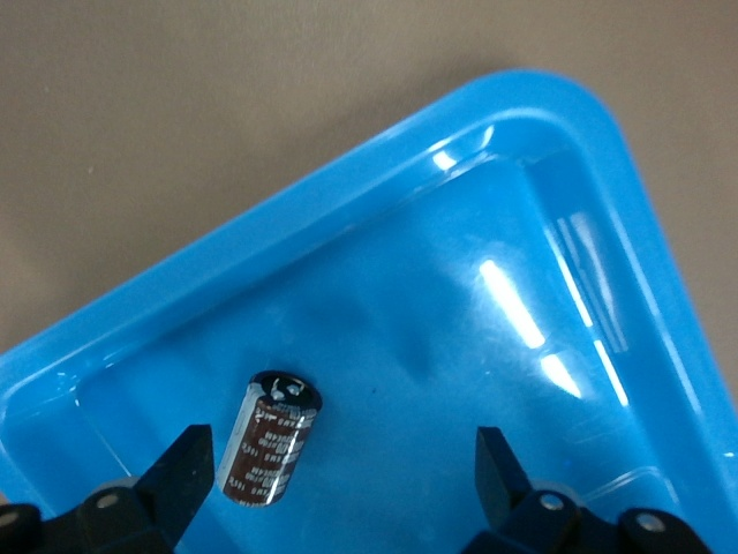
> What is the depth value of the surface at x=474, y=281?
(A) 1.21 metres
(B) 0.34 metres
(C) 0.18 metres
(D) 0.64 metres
(C) 0.18 metres
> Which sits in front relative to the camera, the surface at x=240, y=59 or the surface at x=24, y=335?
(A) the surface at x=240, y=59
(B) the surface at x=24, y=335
(A) the surface at x=240, y=59
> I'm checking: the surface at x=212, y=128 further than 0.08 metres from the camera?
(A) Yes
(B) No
(A) Yes
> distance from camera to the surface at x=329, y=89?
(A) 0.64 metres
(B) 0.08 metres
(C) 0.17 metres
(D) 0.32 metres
(C) 0.17 metres
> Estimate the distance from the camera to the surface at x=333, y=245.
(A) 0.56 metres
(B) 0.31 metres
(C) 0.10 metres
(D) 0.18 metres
(D) 0.18 metres
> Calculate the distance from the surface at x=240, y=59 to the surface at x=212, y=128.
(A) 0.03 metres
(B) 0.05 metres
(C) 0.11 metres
(A) 0.03 metres
